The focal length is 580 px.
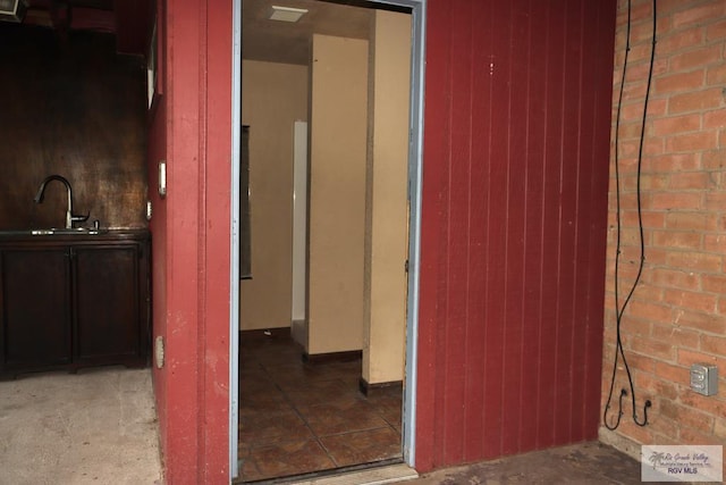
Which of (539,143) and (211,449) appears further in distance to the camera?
(539,143)

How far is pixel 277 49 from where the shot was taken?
5.12 metres

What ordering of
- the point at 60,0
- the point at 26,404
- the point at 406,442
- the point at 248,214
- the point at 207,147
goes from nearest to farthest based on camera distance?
the point at 207,147, the point at 406,442, the point at 26,404, the point at 60,0, the point at 248,214

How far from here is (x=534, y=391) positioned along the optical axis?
3025 mm

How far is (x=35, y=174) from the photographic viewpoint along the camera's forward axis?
4.61 meters

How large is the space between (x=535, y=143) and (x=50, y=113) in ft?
12.4

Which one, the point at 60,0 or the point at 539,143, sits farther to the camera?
the point at 60,0

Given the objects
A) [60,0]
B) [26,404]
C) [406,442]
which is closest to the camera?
[406,442]

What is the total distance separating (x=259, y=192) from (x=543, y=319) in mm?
3418

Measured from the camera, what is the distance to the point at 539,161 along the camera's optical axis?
2.97 m

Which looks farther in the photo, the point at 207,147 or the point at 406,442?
the point at 406,442

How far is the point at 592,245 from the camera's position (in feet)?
10.2

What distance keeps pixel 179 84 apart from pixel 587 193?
82.5 inches

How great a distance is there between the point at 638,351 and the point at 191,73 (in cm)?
252

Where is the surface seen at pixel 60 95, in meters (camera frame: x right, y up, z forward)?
(-2.41, 1.16, 4.64)

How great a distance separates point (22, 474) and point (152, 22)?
246 centimetres

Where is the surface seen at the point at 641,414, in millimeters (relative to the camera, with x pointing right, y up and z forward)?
(1419, -873, 2967)

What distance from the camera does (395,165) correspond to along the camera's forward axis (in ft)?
13.0

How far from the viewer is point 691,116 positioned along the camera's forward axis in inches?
106

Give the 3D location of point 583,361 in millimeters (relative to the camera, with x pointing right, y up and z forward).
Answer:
(1188, -641, 3135)

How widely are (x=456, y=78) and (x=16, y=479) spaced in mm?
2755

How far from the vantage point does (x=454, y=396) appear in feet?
9.36

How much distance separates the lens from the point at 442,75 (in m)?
2.73
